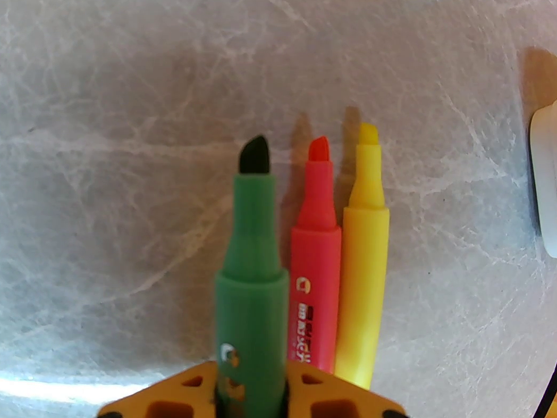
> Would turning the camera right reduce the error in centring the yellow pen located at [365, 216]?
yes
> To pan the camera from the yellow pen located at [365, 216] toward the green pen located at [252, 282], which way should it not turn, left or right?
right
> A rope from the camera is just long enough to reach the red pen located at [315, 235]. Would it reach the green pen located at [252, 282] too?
yes
